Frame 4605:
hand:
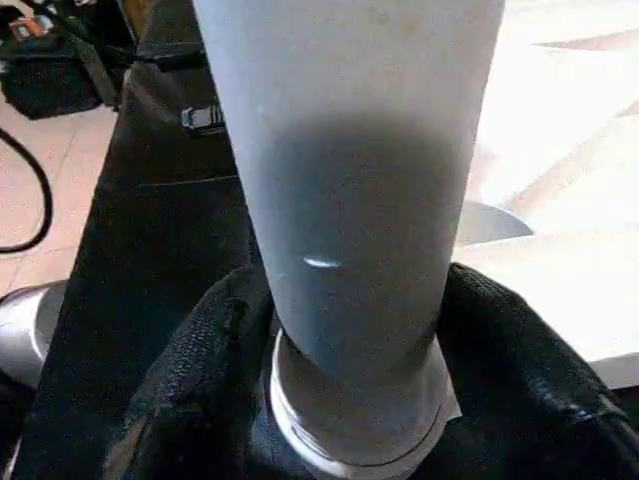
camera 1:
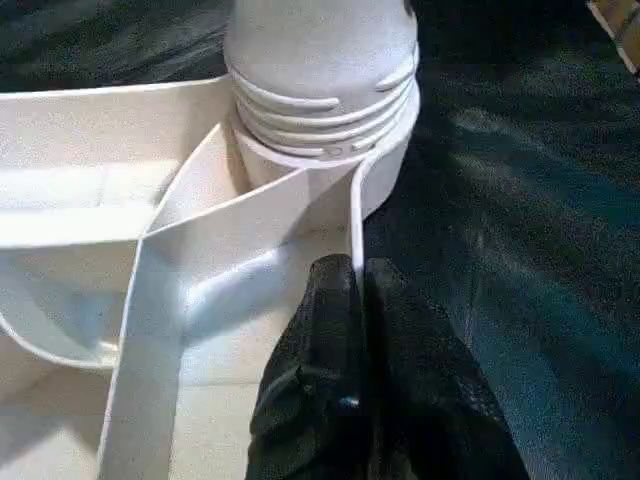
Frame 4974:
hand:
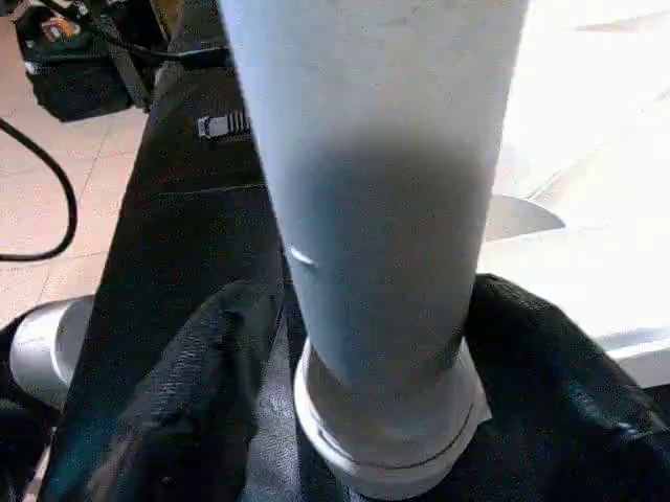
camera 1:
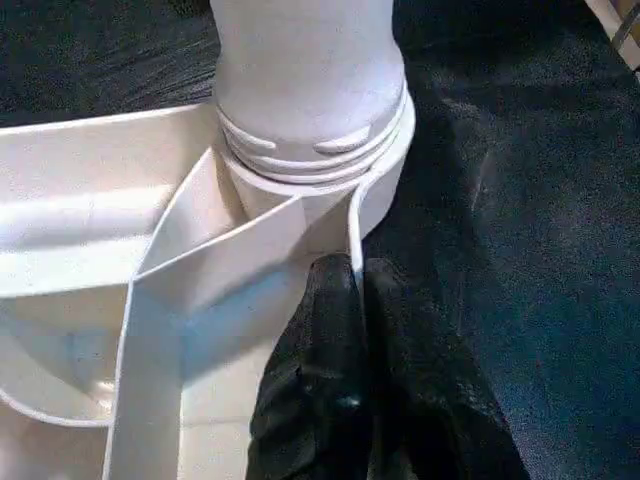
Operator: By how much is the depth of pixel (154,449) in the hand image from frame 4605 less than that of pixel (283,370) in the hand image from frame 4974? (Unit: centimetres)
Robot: 13.3 centimetres.
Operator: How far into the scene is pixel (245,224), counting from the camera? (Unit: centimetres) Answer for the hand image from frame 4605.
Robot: 26.4 centimetres.
